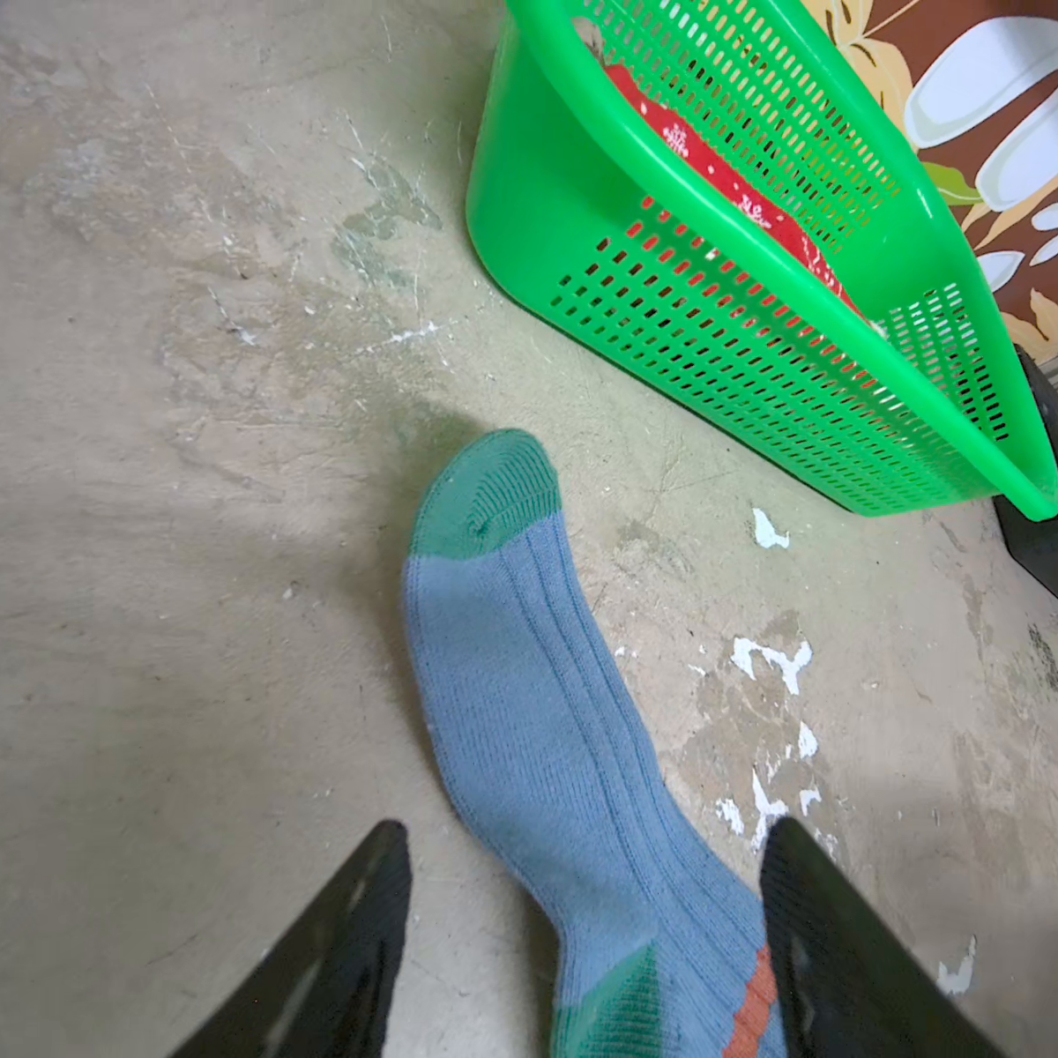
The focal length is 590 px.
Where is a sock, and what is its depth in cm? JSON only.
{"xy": [540, 740], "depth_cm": 17.1}
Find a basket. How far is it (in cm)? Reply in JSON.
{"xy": [787, 104], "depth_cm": 37.5}
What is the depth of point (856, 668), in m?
0.317
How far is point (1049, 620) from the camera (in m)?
0.564
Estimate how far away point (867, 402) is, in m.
0.259
